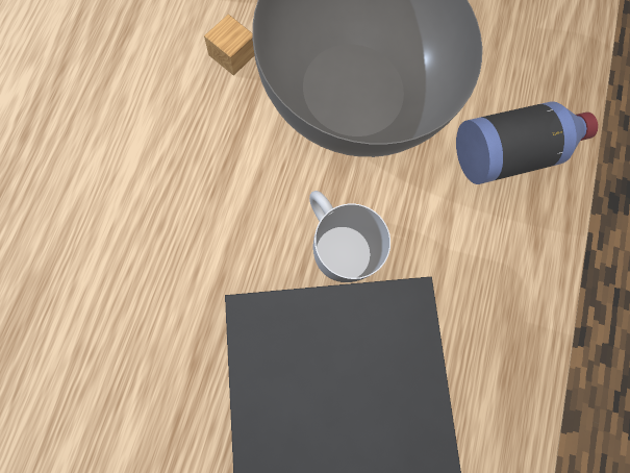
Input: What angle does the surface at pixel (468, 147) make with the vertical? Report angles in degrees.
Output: 0°
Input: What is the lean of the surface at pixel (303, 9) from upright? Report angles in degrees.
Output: 33°
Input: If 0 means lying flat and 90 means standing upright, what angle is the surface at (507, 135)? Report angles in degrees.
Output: 2°
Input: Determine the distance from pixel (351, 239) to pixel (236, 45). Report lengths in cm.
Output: 24 cm
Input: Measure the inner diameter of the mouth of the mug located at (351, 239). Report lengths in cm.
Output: 7 cm
